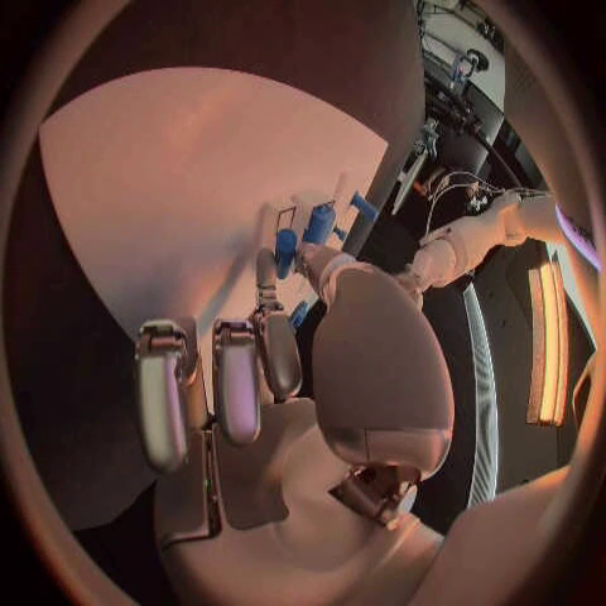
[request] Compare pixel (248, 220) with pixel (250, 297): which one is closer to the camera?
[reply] Pixel (248, 220) is the nearer one.
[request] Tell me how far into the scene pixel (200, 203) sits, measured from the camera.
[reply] I'd say 7.4 cm.
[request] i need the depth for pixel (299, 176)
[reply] 12.4 cm or so.
